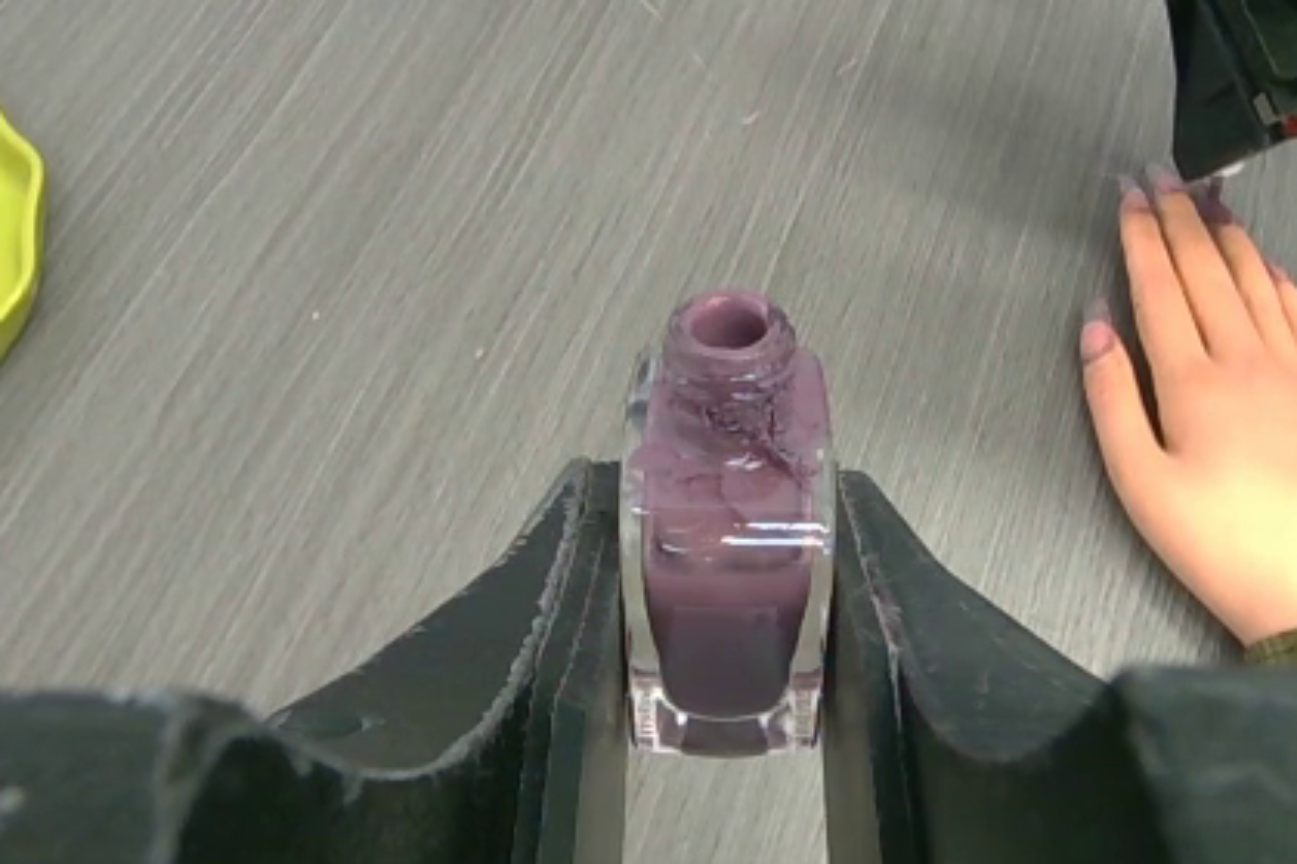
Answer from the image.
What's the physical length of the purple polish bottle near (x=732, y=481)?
I'd put the purple polish bottle near (x=732, y=481) at 1.8 in.
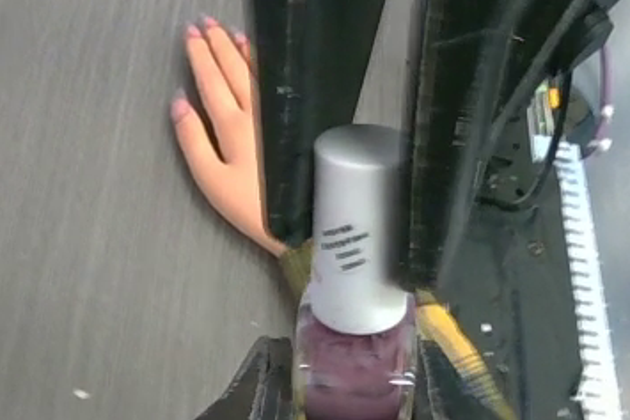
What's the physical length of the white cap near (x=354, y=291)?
I'd put the white cap near (x=354, y=291) at 1.3 in.
